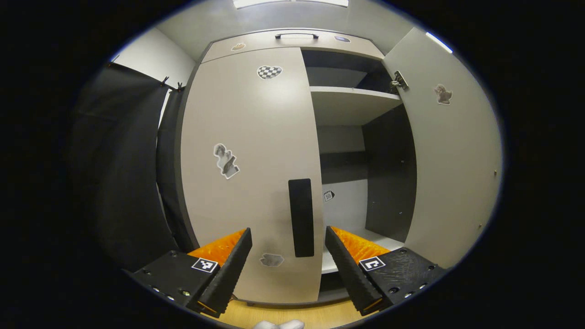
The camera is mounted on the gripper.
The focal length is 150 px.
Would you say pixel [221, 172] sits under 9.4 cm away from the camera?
No.
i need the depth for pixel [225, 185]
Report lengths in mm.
219 mm.
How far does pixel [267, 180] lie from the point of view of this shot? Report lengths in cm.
22.3 cm.
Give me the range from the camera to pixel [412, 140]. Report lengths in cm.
23.8 cm.
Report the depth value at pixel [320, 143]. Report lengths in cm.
47.0 cm.
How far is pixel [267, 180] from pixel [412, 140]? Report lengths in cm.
32.0 cm.
